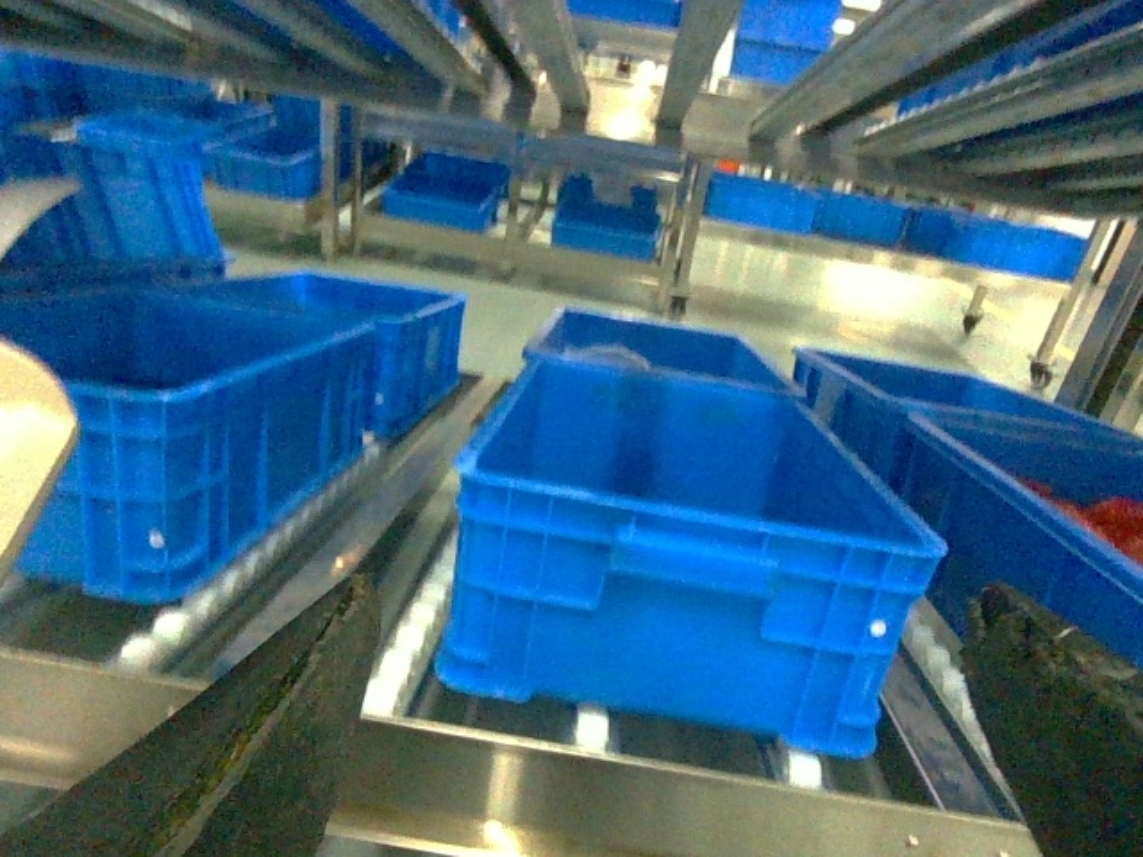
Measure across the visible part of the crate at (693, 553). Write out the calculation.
Physical size ~ 29.2 cm
Endpoints: (462, 515), (921, 592)
Size in pixels = sqrt((921 - 462)**2 + (592 - 515)**2) = 465 px
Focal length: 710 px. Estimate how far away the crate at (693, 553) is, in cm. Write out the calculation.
Depth = focal length * physical size / size in pixels = 710 * 29.2 / 465 = 44.6 cm
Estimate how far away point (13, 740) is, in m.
0.446
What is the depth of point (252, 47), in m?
0.984
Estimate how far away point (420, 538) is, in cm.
71.7
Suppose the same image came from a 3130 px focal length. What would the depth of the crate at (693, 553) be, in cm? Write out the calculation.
Depth = focal length * physical size / size in pixels = 3130 * 29.2 / 465 = 196.6 cm
